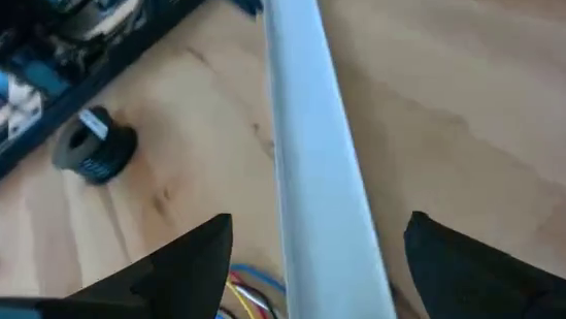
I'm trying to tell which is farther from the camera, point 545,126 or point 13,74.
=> point 13,74
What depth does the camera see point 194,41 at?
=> 40.5 centimetres
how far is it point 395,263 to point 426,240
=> 9.2 centimetres
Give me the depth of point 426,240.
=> 8.9 centimetres
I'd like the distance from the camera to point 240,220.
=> 23.4 centimetres
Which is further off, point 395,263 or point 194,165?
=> point 194,165
